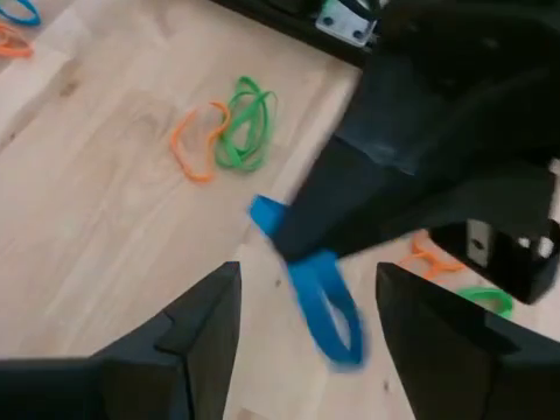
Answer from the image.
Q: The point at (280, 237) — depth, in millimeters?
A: Approx. 105 mm.
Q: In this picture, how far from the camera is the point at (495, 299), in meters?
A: Approx. 0.301 m.
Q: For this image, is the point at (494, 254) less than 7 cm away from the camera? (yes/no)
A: No.
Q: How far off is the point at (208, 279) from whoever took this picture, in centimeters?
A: Approx. 9.1 cm.
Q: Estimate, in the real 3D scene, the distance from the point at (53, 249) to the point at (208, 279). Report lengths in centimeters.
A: Approx. 21.4 cm.
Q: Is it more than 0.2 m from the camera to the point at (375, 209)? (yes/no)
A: No.
